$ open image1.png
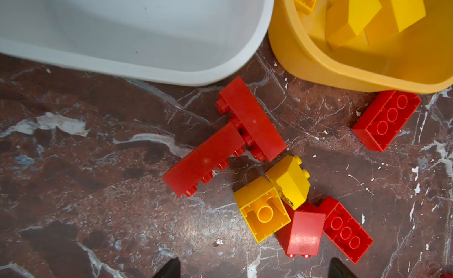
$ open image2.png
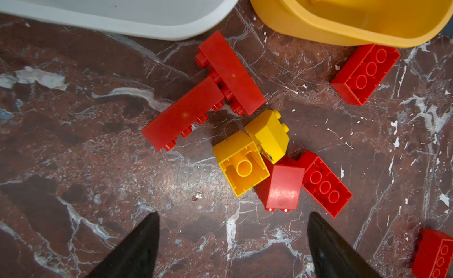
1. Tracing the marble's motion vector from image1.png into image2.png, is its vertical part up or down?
up
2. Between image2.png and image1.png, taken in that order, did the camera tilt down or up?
up
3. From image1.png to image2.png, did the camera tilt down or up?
down
